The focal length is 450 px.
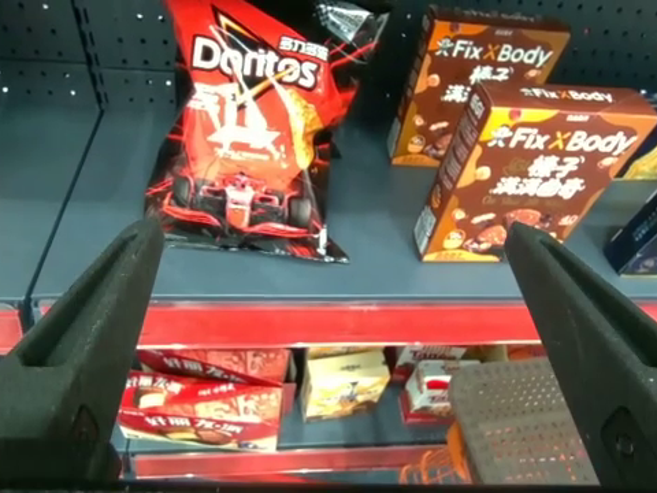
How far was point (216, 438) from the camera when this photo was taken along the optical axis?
647 mm

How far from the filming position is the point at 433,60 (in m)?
0.436

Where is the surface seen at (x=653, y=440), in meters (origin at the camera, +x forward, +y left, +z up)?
(0.073, -0.052, -0.031)

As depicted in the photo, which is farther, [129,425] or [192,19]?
[129,425]

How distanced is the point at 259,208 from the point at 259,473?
1.691 ft

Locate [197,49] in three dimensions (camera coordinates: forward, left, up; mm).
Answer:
(343, 102, 154)

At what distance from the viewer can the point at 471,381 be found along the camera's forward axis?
440 mm

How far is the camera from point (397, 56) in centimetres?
52.8

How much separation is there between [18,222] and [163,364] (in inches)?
12.88

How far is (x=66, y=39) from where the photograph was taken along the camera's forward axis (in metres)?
0.470

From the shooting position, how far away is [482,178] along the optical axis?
0.362 meters

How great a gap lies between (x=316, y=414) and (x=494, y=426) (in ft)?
0.978

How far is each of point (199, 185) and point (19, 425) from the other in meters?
0.315

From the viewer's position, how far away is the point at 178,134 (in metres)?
0.360

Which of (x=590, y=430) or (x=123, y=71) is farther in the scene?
(x=123, y=71)

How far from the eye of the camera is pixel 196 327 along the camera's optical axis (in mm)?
378

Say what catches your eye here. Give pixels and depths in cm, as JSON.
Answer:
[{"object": "racing-car chip bag", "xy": [247, 137], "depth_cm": 35.3}]

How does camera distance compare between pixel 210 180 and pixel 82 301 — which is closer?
pixel 82 301
